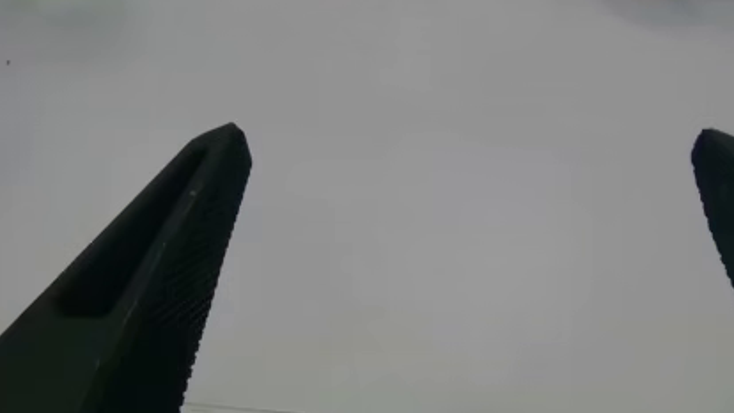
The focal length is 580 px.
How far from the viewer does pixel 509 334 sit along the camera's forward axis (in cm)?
24.8

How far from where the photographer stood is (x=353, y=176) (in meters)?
0.311

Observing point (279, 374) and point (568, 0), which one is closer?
point (279, 374)

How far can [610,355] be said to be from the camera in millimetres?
240

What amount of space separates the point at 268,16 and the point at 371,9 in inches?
2.97

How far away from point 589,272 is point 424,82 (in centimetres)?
16.4

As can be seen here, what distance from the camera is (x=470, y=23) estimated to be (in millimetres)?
417

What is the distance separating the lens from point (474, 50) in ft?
1.289

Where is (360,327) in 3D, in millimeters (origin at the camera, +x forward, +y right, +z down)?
(251, -2, 51)

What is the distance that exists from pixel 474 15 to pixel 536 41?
0.178ft

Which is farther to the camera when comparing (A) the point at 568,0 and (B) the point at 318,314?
(A) the point at 568,0

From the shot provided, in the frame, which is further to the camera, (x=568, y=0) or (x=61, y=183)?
(x=568, y=0)

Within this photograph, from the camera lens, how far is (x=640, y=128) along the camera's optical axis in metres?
0.338

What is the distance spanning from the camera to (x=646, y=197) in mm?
300

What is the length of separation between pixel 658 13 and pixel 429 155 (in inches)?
10.19

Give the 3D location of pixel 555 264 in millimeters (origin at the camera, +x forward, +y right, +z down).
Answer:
(271, 91, 28)

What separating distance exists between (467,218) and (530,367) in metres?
0.082

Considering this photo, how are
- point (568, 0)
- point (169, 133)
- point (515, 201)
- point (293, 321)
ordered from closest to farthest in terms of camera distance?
point (293, 321) → point (515, 201) → point (169, 133) → point (568, 0)

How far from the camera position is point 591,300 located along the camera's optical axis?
0.848 feet

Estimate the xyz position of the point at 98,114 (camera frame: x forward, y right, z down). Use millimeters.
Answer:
(343, -152, -53)

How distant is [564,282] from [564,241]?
0.025m

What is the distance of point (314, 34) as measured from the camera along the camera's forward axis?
404 mm

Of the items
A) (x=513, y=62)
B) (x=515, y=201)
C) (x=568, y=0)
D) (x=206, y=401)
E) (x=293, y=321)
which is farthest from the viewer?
(x=568, y=0)
